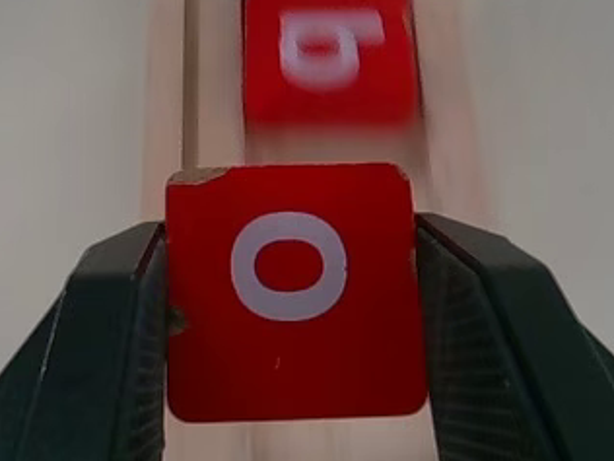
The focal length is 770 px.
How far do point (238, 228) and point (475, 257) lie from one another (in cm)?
3.0

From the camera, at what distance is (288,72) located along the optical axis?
5.55 inches

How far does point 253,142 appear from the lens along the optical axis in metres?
0.146

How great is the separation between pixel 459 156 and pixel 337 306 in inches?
2.49

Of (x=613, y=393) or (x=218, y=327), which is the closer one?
(x=613, y=393)

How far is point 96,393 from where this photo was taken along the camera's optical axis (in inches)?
2.53

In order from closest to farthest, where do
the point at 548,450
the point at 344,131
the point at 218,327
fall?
the point at 548,450
the point at 218,327
the point at 344,131

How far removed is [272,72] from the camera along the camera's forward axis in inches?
5.55

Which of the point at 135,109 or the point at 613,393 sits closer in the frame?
the point at 613,393

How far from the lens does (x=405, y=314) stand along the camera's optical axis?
0.098m

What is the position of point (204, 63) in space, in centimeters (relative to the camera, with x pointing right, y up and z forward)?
(-2.1, 3.4, 15.5)

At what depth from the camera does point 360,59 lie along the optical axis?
0.142 metres

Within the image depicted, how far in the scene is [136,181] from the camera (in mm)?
150

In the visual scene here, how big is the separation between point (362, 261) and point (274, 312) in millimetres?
13

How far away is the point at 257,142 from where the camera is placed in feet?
0.478

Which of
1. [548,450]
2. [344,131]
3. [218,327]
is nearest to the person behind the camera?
[548,450]

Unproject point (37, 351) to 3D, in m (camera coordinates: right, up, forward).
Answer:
(-0.024, -0.011, 0.068)

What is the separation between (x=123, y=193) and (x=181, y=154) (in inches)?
0.55

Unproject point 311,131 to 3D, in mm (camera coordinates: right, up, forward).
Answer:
(1, 19, 143)

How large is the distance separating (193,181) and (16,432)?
0.043 meters

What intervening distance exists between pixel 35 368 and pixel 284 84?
86 millimetres

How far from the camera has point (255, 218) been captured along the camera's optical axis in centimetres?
9.7

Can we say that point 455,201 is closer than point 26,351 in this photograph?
No
